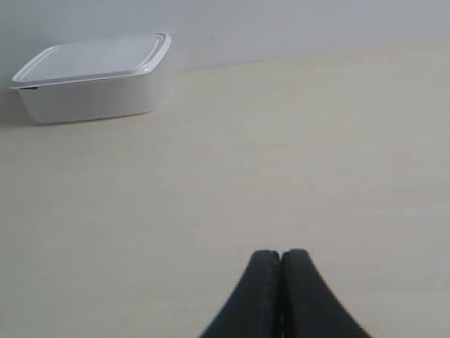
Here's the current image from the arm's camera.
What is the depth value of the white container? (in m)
0.588 m
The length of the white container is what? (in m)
0.190 m
